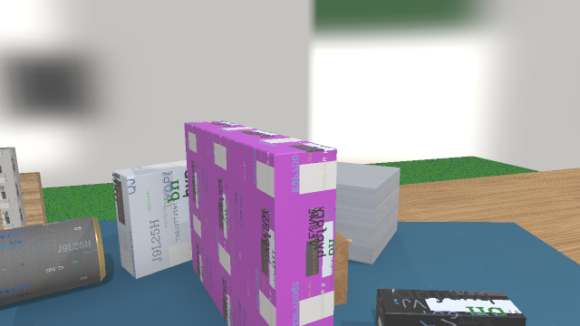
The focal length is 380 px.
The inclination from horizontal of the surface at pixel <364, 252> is 90°.
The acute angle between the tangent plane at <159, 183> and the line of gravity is 0°.
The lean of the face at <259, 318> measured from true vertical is 0°.
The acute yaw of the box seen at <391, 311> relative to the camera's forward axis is 87°.
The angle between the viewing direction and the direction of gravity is 78°.
